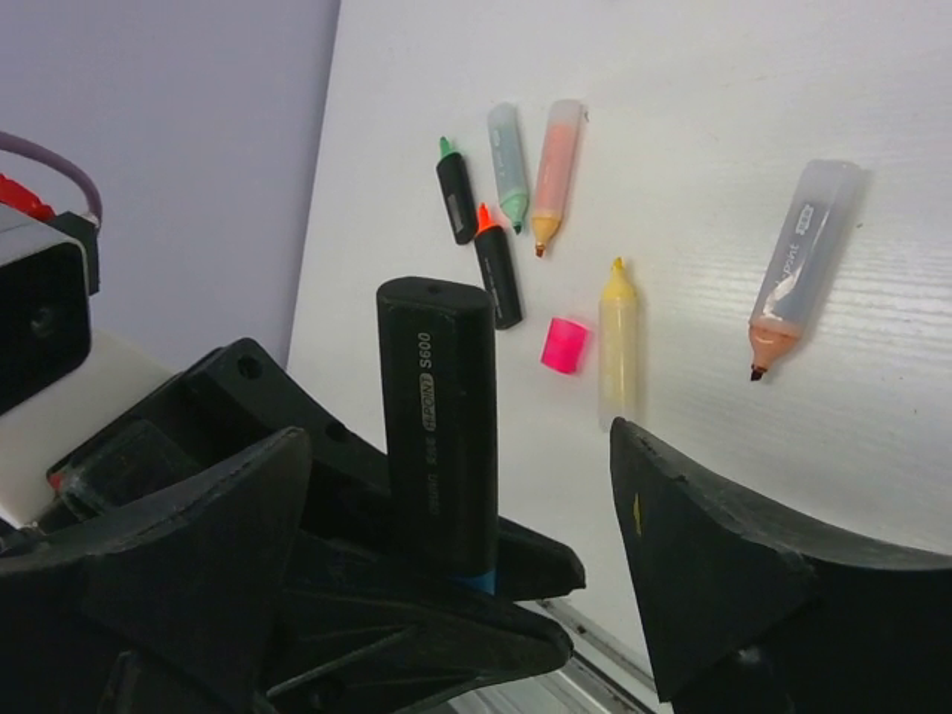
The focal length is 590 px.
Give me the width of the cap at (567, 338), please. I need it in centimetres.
2.4

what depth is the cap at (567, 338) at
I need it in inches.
14.5

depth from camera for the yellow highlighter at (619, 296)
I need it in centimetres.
33.6

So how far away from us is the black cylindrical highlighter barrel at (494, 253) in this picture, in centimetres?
42.3

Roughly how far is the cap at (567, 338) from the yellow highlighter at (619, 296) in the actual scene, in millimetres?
47

